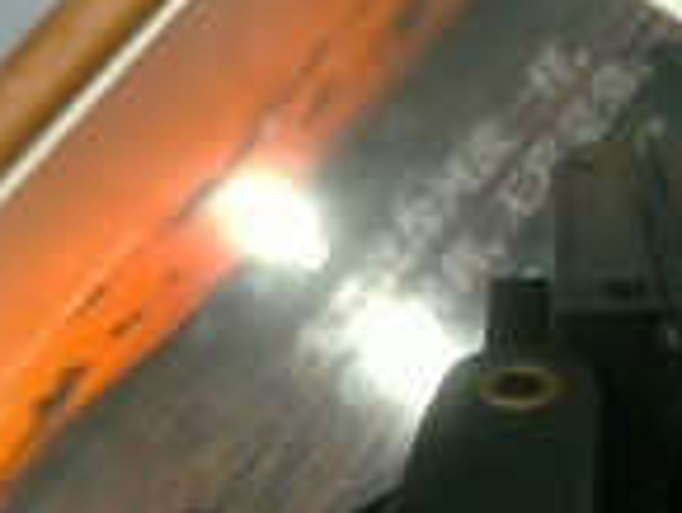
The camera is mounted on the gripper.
camera range to the surface at <270, 402> (meters) = 0.14
real distance the surface at <562, 25> to the surface at <251, 134> (meters) = 0.05
more distant: the surface at <251, 134> or the surface at <665, 402> = surface at <251, 134>
